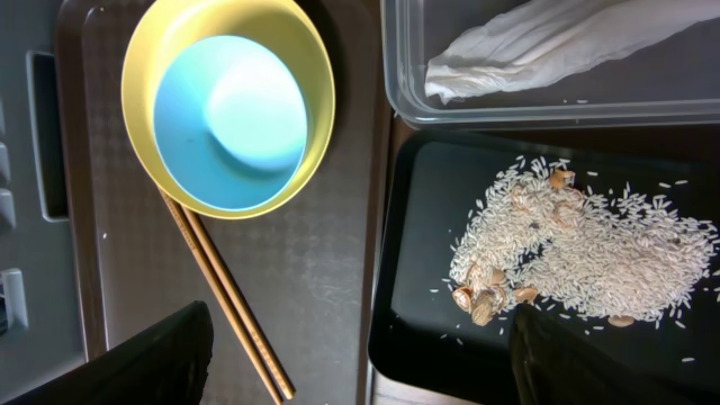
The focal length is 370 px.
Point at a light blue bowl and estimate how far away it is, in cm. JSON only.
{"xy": [231, 116], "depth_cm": 30.1}
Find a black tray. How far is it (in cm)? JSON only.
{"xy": [451, 162], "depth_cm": 27.1}
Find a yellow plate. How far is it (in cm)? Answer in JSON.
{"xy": [178, 21], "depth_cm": 28.8}
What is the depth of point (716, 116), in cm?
22.8
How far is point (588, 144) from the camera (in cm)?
24.8
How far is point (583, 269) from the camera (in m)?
0.260
